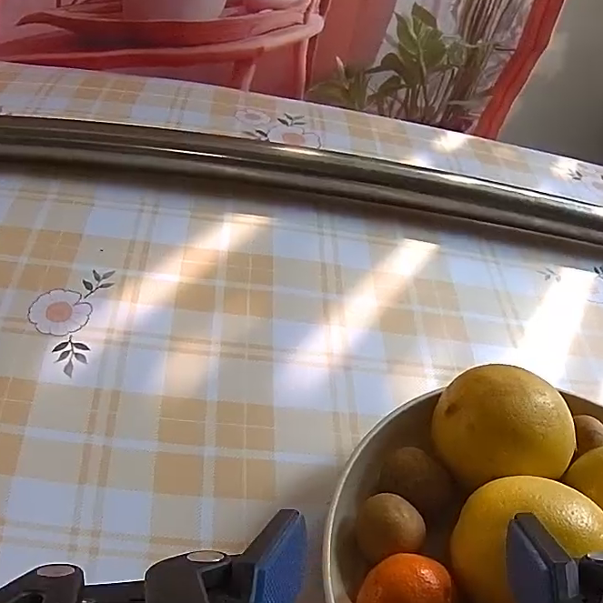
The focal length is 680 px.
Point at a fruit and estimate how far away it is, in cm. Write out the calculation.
Location: (498, 421)
Edges: (431, 432), (571, 415)
Span in the image = √((571 − 431)² + (432 − 415)²) = 141 px
True span ≈ 5.7 cm
Depth = focal length × true span / span in the image = 680 × 5.7 / 141 = 27.5 cm
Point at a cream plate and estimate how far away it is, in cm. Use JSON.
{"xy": [342, 573], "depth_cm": 22.8}
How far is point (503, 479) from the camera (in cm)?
24.1
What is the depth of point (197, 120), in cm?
44.1
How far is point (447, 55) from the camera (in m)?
0.938
